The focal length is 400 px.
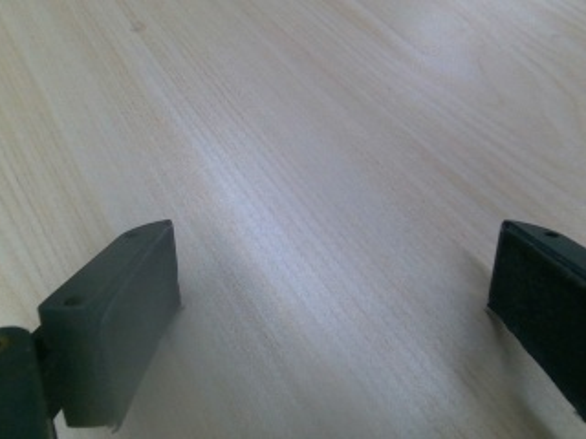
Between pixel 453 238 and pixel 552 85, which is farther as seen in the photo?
pixel 552 85

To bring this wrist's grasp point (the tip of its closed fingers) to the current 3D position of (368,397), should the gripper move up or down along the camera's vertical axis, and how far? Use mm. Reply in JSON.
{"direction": "down", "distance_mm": 32}

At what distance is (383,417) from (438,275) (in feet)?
0.13

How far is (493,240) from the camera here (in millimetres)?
109

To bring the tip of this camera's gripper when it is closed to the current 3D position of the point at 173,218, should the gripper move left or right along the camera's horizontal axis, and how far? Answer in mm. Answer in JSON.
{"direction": "left", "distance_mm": 45}

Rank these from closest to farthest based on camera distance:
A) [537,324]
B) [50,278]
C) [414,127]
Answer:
[537,324], [50,278], [414,127]

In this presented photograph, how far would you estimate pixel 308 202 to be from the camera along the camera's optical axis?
4.56 inches

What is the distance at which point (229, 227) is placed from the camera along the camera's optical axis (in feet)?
0.37

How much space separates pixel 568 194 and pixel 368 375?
0.08m

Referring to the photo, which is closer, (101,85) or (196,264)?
(196,264)

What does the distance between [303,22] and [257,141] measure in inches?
2.44

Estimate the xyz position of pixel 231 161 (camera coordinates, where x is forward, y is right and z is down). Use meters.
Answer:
(0.124, -0.019, -0.018)

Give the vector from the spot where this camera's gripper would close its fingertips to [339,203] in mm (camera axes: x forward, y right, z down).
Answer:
(3, 3, -13)

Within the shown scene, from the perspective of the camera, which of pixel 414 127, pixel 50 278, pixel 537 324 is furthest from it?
pixel 414 127

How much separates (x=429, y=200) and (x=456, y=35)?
0.252 feet

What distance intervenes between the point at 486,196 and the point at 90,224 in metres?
0.12

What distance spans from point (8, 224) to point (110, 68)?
67 millimetres

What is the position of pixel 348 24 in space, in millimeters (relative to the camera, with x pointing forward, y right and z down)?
(155, 22, -76)

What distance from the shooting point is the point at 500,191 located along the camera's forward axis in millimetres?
116

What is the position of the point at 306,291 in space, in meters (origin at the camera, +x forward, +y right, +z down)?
(0.103, 0.004, 0.019)

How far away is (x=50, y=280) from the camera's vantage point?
0.345ft

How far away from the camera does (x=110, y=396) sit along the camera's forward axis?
0.06 m

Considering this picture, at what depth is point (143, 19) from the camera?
0.16 m

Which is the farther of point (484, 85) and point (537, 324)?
point (484, 85)

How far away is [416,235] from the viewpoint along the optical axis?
0.11 m

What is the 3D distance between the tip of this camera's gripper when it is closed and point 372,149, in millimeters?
36

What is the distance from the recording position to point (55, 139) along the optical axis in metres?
0.13
